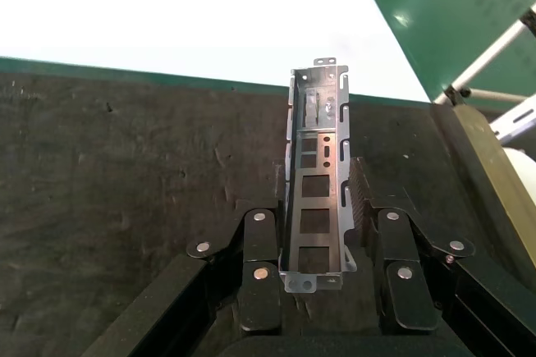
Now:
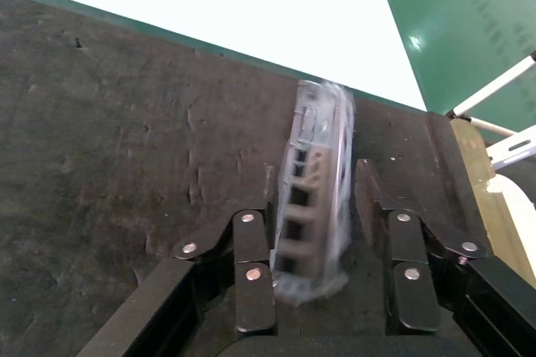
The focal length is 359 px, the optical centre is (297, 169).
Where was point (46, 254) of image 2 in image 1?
[126, 303]
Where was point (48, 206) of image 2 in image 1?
[118, 261]
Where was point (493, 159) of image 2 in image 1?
[500, 134]
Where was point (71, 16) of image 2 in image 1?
[97, 84]
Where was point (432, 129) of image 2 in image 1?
[438, 120]
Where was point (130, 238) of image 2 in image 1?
hidden
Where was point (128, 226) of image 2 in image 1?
hidden
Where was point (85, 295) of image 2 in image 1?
hidden
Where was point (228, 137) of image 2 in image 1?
[255, 167]
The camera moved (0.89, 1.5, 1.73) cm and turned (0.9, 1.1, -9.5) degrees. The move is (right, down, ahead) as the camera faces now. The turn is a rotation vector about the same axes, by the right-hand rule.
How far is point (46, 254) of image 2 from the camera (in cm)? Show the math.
Match in image 1: (126, 303)
Lens distortion: small
With the camera's turn undone = (126, 303) rotated by (-0.9, -1.1, 9.5) degrees = (96, 280)
Parallax in x = 96 - 46 = 50 px
Pixels from centre = 96 - 297 = -201 px
Depth = (focal length · move right - pixels from centre · move ahead) / parallax = (359 · 0.89 - (-201) · 1.73) / 50 = (319.51 - (-347.73)) / 50 = 667.24 / 50 = 13.3 cm
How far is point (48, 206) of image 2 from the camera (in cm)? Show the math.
Match in image 1: (118, 261)
Lens distortion: small
With the camera's turn undone = (118, 261) rotated by (-0.9, -1.1, 9.5) degrees = (95, 236)
Parallax in x = 95 - 48 = 47 px
Pixels from centre = 95 - 297 = -202 px
Depth = (focal length · move right - pixels from centre · move ahead) / parallax = (359 · 0.89 - (-202) · 1.73) / 47 = (319.51 - (-349.46)) / 47 = 668.97 / 47 = 14.2 cm
